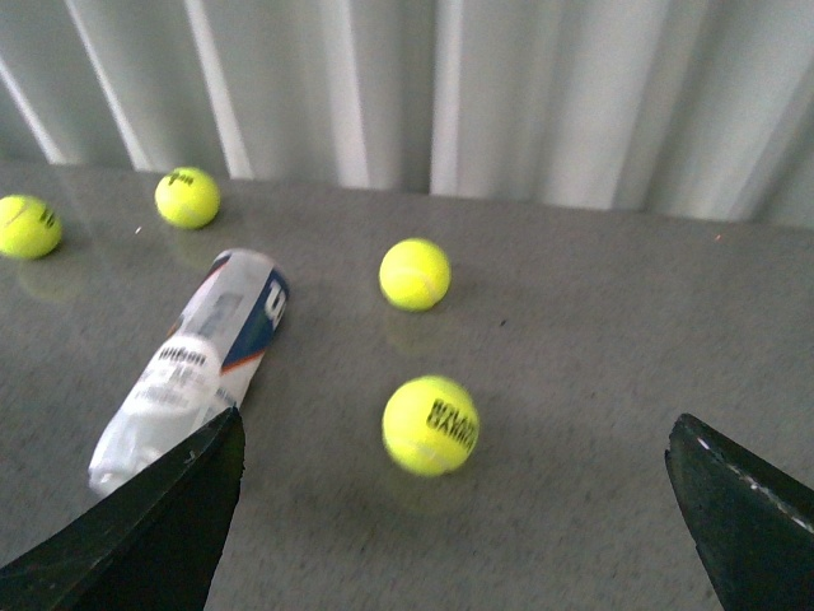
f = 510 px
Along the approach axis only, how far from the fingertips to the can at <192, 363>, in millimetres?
215
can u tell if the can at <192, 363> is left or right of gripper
left
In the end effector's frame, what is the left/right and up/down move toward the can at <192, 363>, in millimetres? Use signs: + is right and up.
-161, -141
